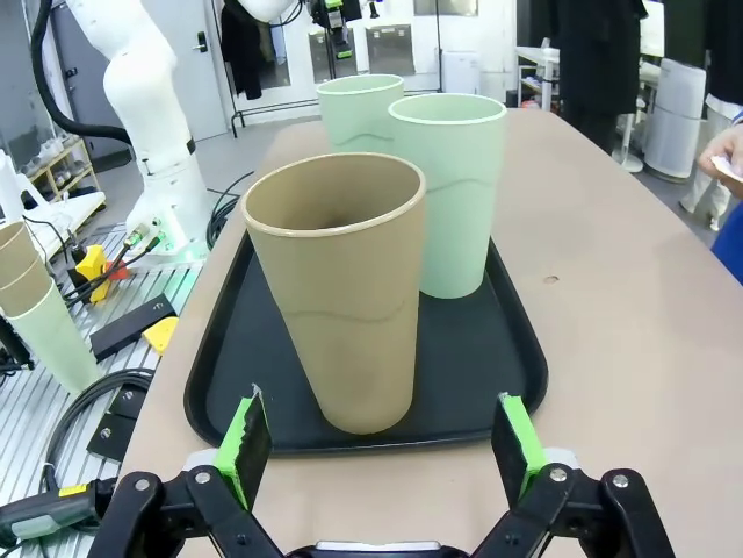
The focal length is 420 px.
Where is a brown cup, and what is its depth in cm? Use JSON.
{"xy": [354, 273], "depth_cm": 17.0}
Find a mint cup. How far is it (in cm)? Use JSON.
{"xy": [449, 134], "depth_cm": 25.6}
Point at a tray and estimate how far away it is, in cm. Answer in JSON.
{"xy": [478, 345], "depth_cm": 31.1}
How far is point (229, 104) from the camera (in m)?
3.672
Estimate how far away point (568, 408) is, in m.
0.264
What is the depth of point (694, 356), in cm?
27.7
